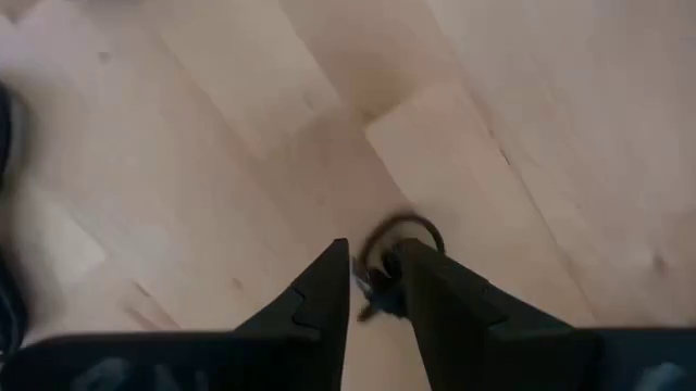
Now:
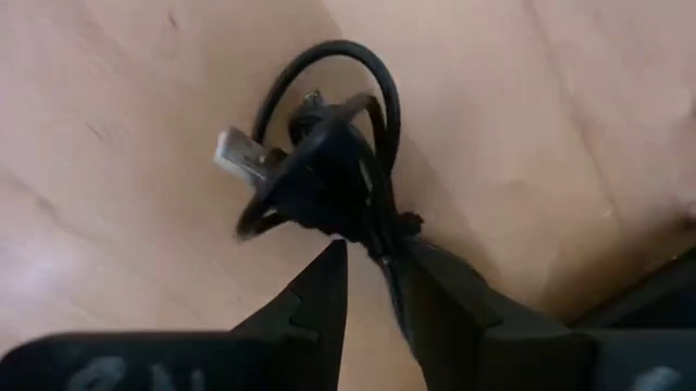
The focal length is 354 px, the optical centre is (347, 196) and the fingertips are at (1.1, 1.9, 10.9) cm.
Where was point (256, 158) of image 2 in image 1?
[364, 274]
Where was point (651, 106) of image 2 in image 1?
[622, 257]
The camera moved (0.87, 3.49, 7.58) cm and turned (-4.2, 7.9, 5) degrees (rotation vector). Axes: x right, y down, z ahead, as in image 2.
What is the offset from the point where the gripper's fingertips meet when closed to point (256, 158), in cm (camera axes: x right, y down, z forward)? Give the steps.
In image 1: (364, 274)
Lens distortion: small
Without the rotation = (364, 274) rotated by (4.2, -7.9, -5) degrees = (321, 248)
Shift in y = 248 - 158 = 90 px
Pixels from centre = 248 - 196 = 52 px
Depth = (focal length * move down - pixels from centre * move ahead) / shift = (354 * 3.49 - 52 * 7.58) / 90 = (1235.46 - 394.16) / 90 = 841.3 / 90 = 9.3 cm
Right of the camera = (x - centre x) * depth / focal length = (256 - 347) * 9.3 / 354 = -2.4 cm
Down from the camera = (y - centre y) * depth / focal length = (158 - 196) * 9.3 / 354 = -1.0 cm
Offset = (right, down, depth) - fingertips = (-2.4, -1.0, 9.3) - (1.1, 1.9, 10.9) = (-3.5, -2.9, -1.6) cm
Would the fingertips close on that exact spot? no
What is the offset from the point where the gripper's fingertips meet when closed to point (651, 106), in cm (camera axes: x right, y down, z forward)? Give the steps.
In image 1: (622, 257)
Lens distortion: small
Without the rotation = (622, 257) rotated by (4.2, -7.9, -5) degrees = (552, 207)
Shift in y = 207 - 106 = 101 px
Pixels from centre = 207 - 196 = 11 px
Depth = (focal length * move down - pixels from centre * move ahead) / shift = (354 * 3.49 - 11 * 7.58) / 101 = (1235.46 - 83.38) / 101 = 1152.08 / 101 = 11.4 cm
Right of the camera = (x - centre x) * depth / focal length = (651 - 347) * 11.4 / 354 = 9.8 cm
Down from the camera = (y - centre y) * depth / focal length = (106 - 196) * 11.4 / 354 = -2.9 cm
Offset = (right, down, depth) - fingertips = (9.8, -2.9, 11.4) - (1.1, 1.9, 10.9) = (8.7, -4.8, 0.5) cm
Would the fingertips close on that exact spot? no
